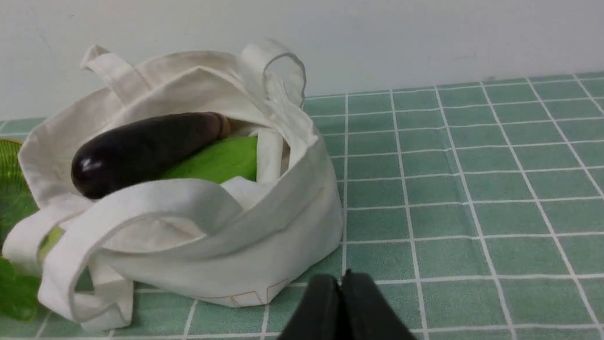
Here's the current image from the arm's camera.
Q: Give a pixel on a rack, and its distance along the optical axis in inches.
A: Not found.
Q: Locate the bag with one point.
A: x=266, y=219
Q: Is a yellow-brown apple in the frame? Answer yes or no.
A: No.
